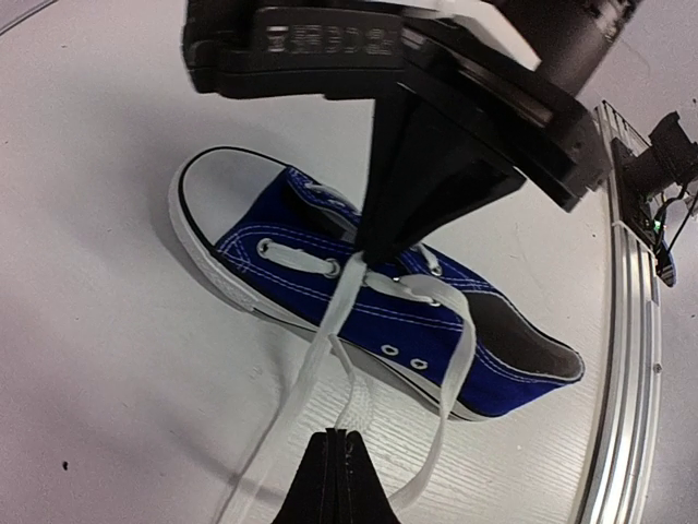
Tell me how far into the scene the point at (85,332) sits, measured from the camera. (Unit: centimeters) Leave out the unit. 17.2
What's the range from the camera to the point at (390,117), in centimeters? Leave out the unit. 12.9
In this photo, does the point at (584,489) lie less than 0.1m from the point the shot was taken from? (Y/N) N.
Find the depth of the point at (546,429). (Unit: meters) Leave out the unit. 0.234
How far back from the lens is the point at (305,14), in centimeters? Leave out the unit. 6.3
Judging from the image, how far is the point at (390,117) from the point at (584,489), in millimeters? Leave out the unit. 321
